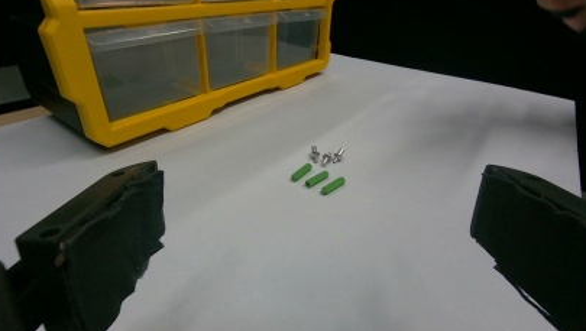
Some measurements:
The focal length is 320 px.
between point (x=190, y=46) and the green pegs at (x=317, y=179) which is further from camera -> The farther one is point (x=190, y=46).
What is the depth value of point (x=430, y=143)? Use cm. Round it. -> Estimated at 34 cm.
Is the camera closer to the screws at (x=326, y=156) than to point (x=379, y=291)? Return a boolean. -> False
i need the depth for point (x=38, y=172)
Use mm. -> It's roughly 261 mm from the lens.
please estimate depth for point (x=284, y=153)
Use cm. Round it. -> Maybe 31 cm.
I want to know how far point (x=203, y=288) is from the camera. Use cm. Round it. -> It's about 18 cm away.
